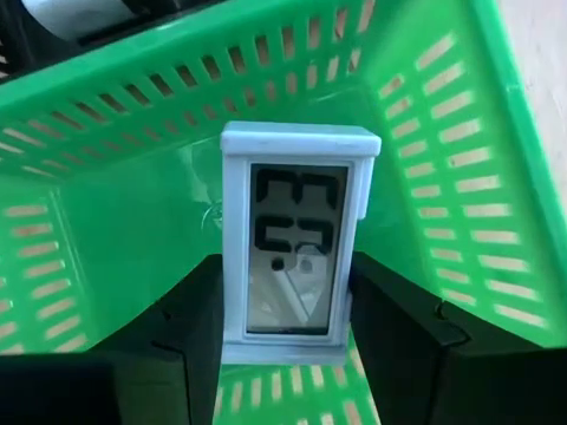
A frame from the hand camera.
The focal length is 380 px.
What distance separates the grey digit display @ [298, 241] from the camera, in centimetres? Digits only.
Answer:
9.3
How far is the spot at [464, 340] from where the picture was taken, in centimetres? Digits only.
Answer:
6.3
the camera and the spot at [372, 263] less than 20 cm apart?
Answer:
Yes
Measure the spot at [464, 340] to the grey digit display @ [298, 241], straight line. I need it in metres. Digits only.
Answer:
0.041
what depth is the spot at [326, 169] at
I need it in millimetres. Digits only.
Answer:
86
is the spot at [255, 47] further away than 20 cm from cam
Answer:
No
